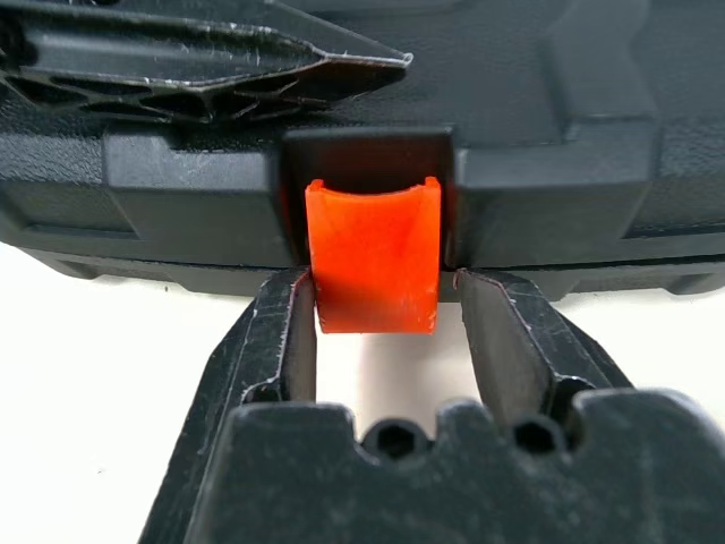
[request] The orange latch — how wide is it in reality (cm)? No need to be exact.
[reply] Looks like 3 centimetres.
